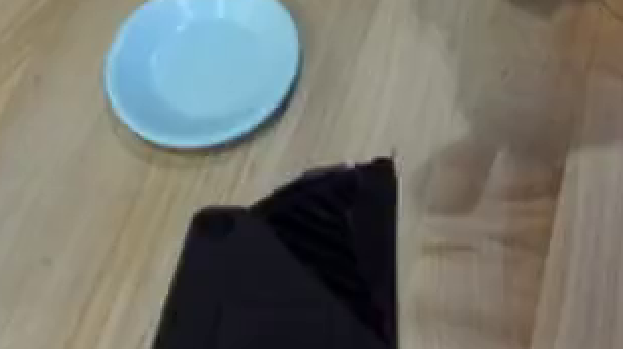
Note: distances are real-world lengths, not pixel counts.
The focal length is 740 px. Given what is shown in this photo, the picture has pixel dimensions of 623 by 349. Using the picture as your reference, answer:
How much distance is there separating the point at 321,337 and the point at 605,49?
223 millimetres

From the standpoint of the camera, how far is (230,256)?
0.136 metres

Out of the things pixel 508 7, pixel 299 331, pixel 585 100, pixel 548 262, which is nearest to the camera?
pixel 299 331

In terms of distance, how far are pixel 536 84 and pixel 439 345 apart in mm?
111

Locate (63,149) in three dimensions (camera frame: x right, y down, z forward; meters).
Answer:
(-0.099, -0.011, 0.312)

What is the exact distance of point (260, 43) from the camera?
312 mm

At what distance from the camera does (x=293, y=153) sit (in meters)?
0.295

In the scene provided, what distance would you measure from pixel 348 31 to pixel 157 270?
0.124 m

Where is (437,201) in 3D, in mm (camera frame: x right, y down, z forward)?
(48, 10, 277)

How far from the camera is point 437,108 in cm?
29.2

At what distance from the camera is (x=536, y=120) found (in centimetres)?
28.3

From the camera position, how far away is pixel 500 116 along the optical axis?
28.6 centimetres

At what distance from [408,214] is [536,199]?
0.048 metres

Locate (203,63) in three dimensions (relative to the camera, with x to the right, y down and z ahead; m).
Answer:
(-0.044, -0.046, 0.314)

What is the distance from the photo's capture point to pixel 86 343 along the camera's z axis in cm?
27.8

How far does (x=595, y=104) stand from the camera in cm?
28.2

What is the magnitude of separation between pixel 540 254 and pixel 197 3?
177 mm

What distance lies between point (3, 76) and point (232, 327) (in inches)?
9.86

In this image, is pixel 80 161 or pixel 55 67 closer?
pixel 80 161

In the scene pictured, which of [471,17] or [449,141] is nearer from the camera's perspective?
[449,141]

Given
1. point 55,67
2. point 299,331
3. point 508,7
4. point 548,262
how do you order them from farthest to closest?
point 55,67
point 508,7
point 548,262
point 299,331

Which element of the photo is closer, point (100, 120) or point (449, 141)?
point (449, 141)

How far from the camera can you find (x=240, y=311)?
0.408 ft
